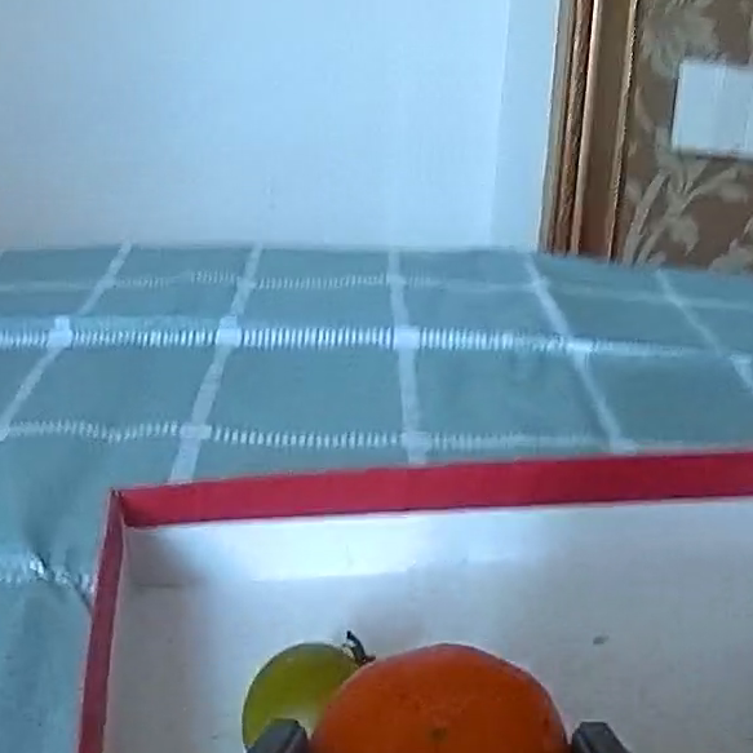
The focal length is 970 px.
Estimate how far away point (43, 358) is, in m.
0.442
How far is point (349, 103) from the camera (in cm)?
81.1
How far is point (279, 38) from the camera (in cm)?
76.0
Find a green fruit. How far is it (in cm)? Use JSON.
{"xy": [300, 678], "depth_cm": 21.4}
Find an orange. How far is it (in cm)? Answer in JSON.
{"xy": [443, 748], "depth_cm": 13.4}
